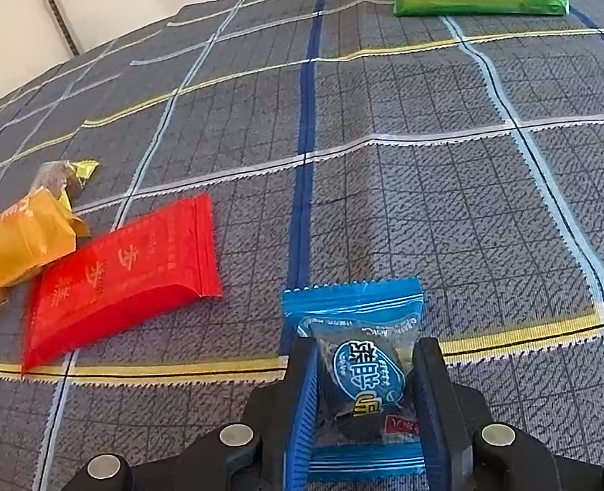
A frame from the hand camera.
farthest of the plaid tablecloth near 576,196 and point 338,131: point 338,131
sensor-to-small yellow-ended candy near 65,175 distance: 25cm
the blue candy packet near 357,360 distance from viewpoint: 11cm
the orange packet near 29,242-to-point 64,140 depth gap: 15cm
